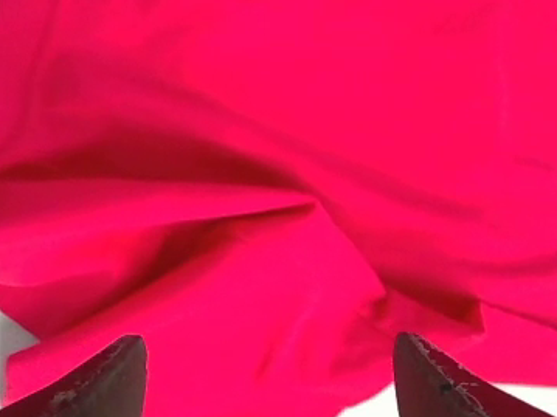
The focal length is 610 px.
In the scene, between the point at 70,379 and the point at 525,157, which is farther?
the point at 525,157

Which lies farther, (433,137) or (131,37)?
(433,137)

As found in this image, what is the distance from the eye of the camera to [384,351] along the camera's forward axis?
296mm

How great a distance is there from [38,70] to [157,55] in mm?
44

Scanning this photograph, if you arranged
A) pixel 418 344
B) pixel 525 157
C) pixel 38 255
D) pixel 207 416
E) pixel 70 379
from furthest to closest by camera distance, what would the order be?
pixel 525 157 > pixel 207 416 > pixel 38 255 > pixel 418 344 > pixel 70 379

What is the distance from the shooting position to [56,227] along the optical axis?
0.202 m

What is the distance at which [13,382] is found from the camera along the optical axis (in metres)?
0.236

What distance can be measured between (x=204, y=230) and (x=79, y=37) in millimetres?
83

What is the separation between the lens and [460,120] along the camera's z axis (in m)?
0.299

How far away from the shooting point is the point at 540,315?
14.80 inches

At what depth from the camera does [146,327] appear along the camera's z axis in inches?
9.66

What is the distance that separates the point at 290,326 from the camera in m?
0.279

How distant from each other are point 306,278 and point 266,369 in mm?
54

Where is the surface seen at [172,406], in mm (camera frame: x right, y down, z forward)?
(-50, 93, 277)

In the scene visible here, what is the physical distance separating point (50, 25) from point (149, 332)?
121 mm

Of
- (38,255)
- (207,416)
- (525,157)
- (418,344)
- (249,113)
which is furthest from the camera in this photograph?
(525,157)

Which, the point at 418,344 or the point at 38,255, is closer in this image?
the point at 418,344

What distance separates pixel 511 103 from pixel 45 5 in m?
0.219

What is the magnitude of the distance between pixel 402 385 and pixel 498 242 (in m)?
0.225

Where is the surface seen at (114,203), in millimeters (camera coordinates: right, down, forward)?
(-58, -1, 214)

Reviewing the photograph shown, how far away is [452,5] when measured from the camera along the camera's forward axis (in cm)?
27.7

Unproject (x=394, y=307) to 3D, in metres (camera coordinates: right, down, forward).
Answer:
(0.058, 0.050, 0.301)

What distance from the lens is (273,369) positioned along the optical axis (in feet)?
0.945
